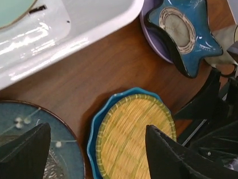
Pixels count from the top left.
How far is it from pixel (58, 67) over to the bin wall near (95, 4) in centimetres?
12.1 centimeters.
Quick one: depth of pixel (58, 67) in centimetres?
35.4 centimeters.
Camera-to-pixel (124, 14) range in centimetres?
22.1 centimeters.
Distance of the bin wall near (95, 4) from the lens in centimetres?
28.5 centimeters.
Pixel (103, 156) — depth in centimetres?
35.9 centimeters.
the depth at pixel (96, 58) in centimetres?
39.3 centimeters.
